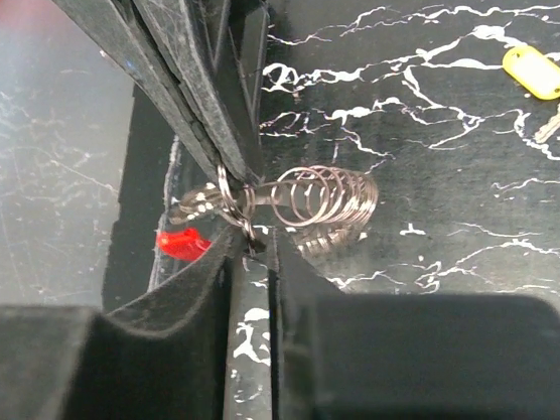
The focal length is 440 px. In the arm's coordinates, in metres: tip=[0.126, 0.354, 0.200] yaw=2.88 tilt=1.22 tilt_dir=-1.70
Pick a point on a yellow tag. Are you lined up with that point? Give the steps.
Yellow tag: pixel (528, 66)
Going straight down, the gripper lands at: (350, 282)
Gap right in the image ≈ 0.135 m
Gap up in the image ≈ 0.140 m
Image right, in the arm's axes = (cos(yaw), sin(yaw)) = (cos(2.88), sin(2.88)) = (-0.966, 0.259)
Image up, in the arm's axes = (-sin(yaw), cos(yaw)) = (-0.259, -0.966)
Move = gap right × image right + gap up × image up = 0.135 × (-0.966, 0.259) + 0.140 × (-0.259, -0.966) = (-0.167, -0.100) m
Goal = tip + move = (0.126, 0.354) + (-0.167, -0.100) = (-0.041, 0.254) m
Distance to move = √((-0.167)² + (-0.100)²) = 0.195 m
Lined up (within 0.02 m)? 0.195 ≥ 0.02, so no
